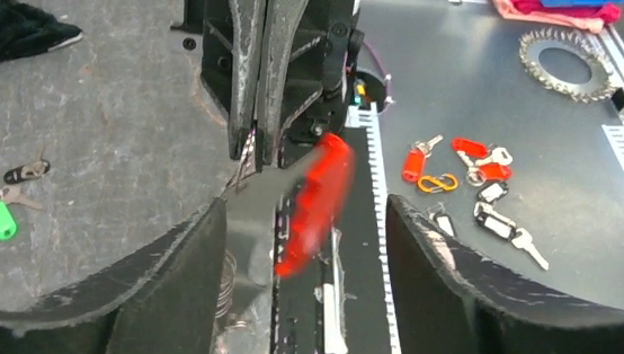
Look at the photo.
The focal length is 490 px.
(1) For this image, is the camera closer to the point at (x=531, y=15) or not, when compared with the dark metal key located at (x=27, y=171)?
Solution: Nope.
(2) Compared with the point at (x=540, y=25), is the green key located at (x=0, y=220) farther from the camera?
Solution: Nope.
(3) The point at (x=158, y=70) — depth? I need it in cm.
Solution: 66.1 cm.
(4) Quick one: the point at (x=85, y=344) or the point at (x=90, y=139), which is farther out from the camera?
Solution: The point at (x=90, y=139).
